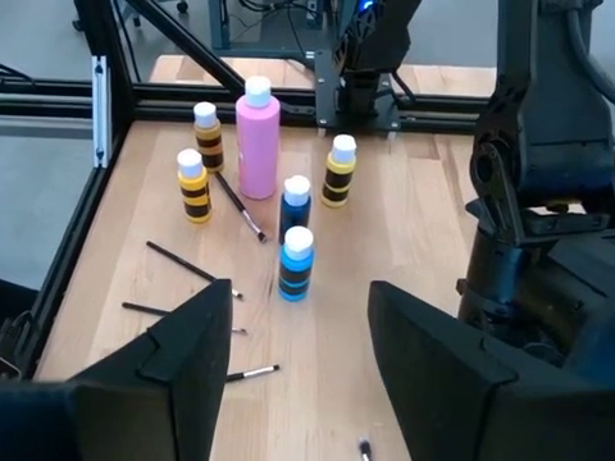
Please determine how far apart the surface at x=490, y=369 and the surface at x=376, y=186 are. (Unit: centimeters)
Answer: 53.3
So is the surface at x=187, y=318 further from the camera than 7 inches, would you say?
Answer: no
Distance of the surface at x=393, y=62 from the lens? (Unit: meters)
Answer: 0.557
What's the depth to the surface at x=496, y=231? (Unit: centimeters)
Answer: 29.5
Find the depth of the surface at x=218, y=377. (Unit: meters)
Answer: 0.085
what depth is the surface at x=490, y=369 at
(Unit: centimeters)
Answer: 6.6
